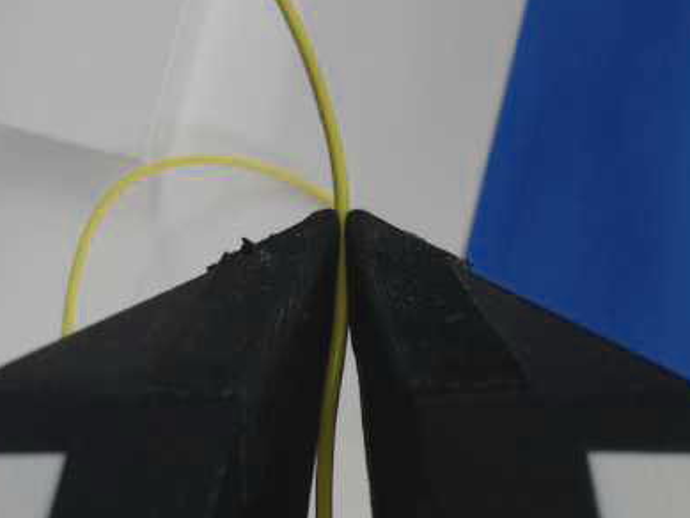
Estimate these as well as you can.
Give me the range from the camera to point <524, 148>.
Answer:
That's 0.306 m.
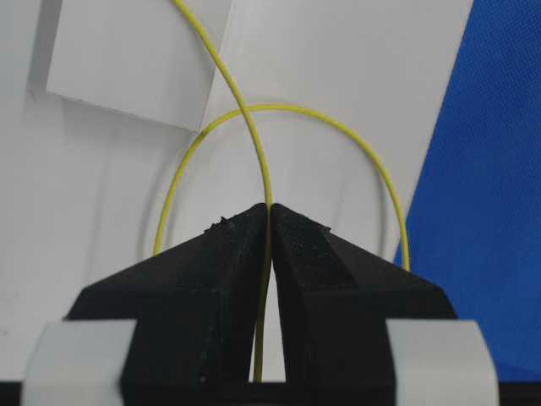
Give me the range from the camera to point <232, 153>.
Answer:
That's 0.207 m.
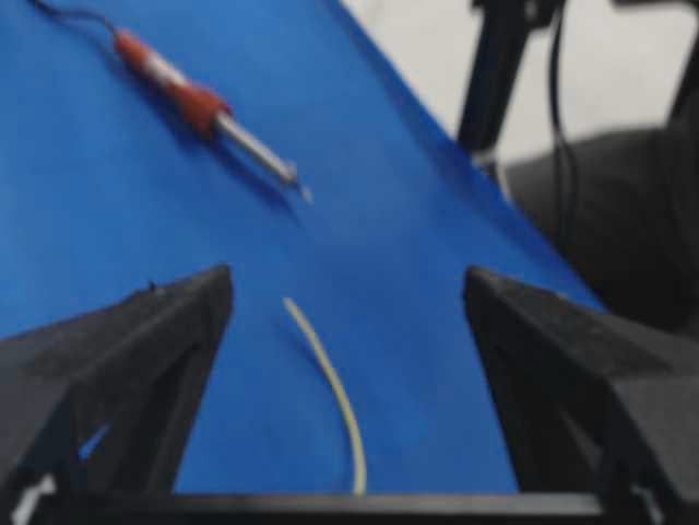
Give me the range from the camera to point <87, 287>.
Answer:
That's 0.346 m.
